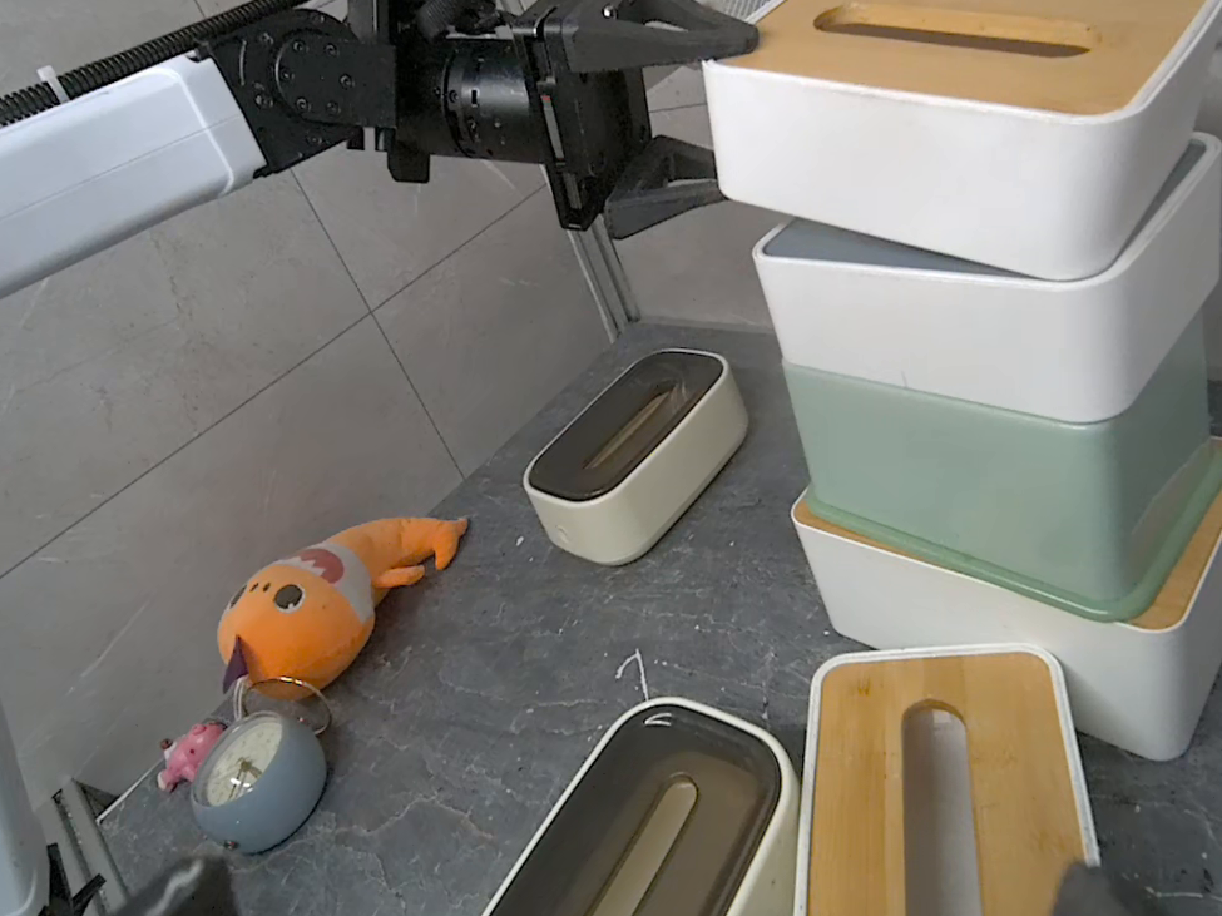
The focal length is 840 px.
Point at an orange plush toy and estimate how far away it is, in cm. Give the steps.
Pixel: (292, 629)
Opposite edges: (294, 555), (370, 630)
Size in the image = sqrt((370 - 294)**2 + (630 - 555)**2) = 107 px
Physical size ~ 8.3 cm
Distance from the camera = focal length * physical size / size in the image = 840 * 8.3 / 107 = 65.2 cm
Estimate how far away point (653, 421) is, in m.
0.698
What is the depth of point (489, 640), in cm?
67.2
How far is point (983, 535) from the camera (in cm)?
40.9
